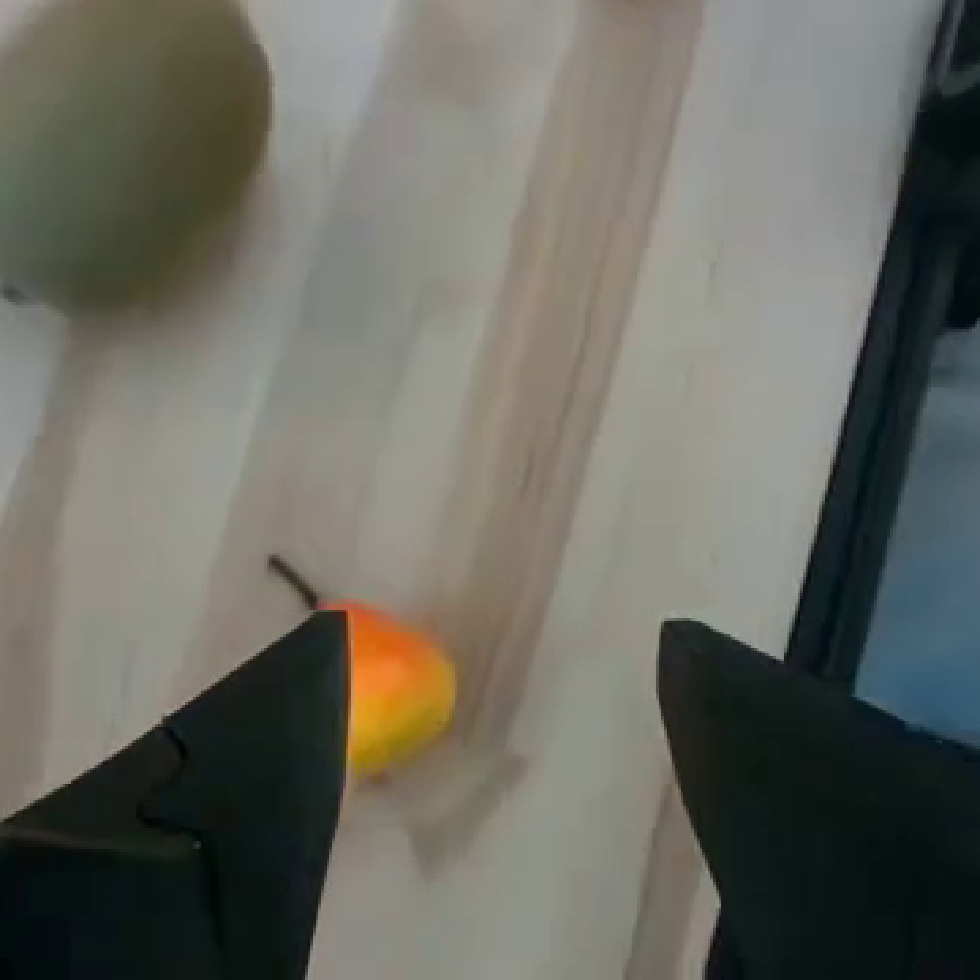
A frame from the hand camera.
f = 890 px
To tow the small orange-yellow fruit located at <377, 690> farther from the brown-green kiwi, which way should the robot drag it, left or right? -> right
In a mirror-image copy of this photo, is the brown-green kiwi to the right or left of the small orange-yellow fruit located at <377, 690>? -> right
